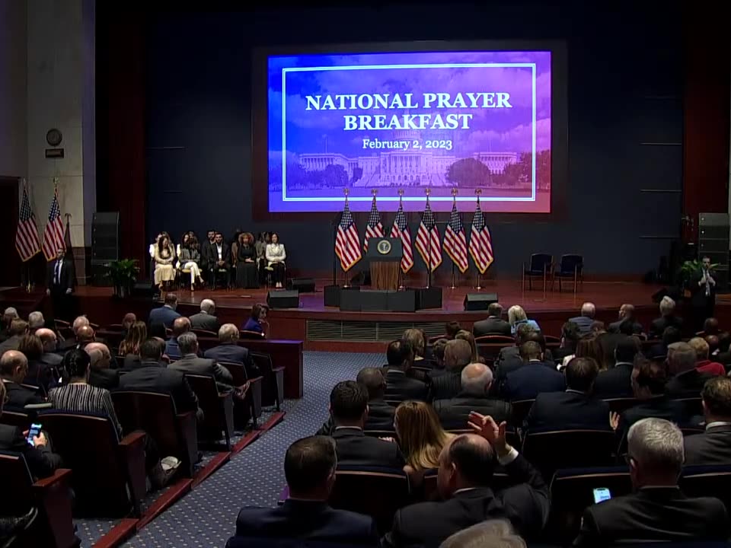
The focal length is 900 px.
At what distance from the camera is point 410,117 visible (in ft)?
54.9

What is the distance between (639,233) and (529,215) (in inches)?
82.0

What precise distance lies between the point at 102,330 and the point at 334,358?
3.24m

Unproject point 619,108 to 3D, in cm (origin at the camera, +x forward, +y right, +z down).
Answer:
(1690, 468, -306)

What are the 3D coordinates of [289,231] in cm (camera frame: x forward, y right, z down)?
(1731, -146, -81)

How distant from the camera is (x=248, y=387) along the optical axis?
751 cm

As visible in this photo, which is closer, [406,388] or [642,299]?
[406,388]

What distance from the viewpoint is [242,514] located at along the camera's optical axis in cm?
280

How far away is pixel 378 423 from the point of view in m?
4.59

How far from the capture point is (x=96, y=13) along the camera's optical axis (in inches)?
680

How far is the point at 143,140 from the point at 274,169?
2663mm

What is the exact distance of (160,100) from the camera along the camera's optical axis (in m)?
17.6

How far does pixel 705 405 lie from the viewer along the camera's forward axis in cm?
414

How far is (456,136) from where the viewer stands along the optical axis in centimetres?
1666

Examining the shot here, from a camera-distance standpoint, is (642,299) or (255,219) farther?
(255,219)

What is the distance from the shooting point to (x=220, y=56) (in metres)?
17.4

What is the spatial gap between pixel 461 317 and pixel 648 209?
21.4 ft

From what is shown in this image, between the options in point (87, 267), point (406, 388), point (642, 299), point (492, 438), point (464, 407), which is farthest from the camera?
point (87, 267)

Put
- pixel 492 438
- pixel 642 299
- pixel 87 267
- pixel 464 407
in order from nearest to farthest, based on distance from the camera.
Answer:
pixel 492 438 < pixel 464 407 < pixel 642 299 < pixel 87 267

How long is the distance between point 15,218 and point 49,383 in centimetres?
1072

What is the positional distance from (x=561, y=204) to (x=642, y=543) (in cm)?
1450

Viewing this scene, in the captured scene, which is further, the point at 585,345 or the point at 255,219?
the point at 255,219

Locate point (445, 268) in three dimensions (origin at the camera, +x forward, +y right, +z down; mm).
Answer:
(16904, 1479, -106)
